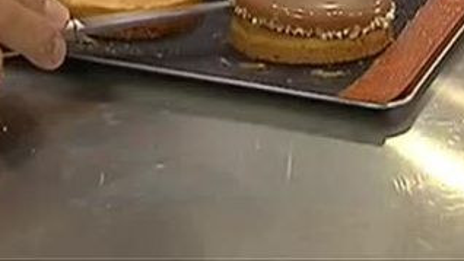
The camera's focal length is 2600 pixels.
Tell me how far into the scene the golden brown biscuit at x=310, y=13 sits, measured from the camera. Give it in feet. Tell me briefly. The estimated depth of the golden brown biscuit at x=310, y=13 from the camera is 4.2 feet.
